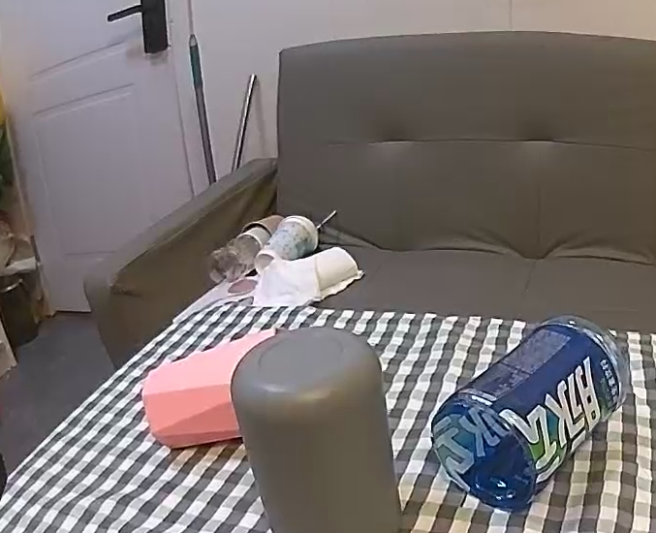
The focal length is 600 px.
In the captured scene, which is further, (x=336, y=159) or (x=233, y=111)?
(x=233, y=111)

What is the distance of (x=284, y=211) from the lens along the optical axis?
136.5 cm

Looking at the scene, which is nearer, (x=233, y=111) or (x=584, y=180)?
(x=584, y=180)

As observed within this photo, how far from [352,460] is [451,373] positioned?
0.175m

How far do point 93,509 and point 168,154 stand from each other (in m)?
1.423

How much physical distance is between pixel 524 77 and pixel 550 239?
33.1cm

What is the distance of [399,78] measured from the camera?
3.924ft

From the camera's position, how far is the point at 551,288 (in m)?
0.981

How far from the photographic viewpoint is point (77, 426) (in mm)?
426

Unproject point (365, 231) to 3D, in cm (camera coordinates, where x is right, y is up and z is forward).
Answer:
(7.9, 7.5, 128.0)

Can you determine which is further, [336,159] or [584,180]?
[336,159]

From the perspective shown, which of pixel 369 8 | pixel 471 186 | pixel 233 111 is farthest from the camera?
pixel 233 111

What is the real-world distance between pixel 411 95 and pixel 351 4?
0.956 feet

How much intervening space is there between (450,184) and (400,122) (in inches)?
6.61

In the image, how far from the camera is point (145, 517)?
1.048 ft

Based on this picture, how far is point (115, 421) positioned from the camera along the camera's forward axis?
42.3cm

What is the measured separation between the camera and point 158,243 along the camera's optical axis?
107.9cm

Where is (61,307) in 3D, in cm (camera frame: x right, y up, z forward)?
(-101.7, -10.2, 210.9)

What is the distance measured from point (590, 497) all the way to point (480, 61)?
3.320 ft

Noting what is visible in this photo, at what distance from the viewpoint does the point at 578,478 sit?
29.0cm

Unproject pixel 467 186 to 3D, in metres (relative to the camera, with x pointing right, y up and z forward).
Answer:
(0.270, 0.163, 1.167)

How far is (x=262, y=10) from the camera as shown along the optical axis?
4.489ft

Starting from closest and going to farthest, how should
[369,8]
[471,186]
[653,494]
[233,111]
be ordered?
[653,494]
[471,186]
[369,8]
[233,111]
